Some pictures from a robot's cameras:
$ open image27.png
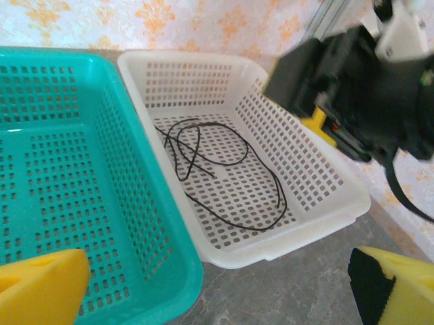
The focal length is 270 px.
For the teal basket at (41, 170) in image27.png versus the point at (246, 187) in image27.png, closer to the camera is the teal basket at (41, 170) in image27.png.
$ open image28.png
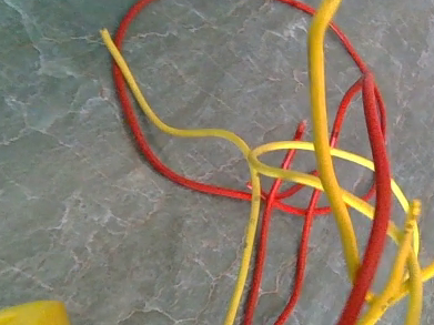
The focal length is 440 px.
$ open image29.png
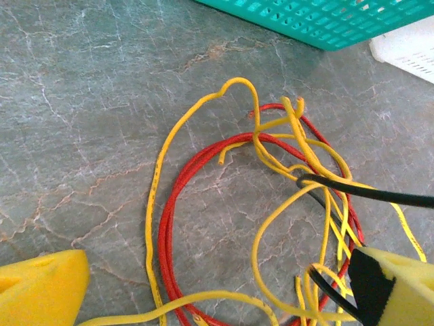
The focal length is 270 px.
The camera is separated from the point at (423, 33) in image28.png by 33.1 centimeters.
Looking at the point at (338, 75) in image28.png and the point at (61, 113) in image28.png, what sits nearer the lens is the point at (61, 113) in image28.png.
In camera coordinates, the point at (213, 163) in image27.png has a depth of 44.3 centimeters.
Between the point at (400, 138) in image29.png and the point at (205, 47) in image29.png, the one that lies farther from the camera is the point at (400, 138) in image29.png.
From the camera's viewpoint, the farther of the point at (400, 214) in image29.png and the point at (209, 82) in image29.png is the point at (400, 214) in image29.png.
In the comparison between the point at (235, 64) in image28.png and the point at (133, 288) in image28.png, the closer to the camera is the point at (133, 288) in image28.png.
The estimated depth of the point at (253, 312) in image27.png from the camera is 31.7 centimeters.
